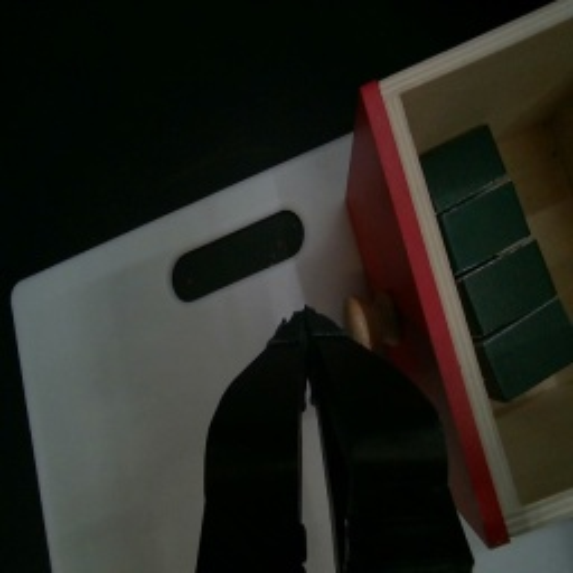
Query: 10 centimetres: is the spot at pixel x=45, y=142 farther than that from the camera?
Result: Yep.
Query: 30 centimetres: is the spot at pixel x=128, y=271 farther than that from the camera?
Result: Nope.
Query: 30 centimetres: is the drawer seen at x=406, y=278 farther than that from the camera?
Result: Nope.
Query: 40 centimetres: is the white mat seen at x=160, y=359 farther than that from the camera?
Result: Nope.
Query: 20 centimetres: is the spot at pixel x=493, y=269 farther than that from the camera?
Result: Nope.
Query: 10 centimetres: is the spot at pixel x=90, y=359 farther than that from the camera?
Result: Yep.
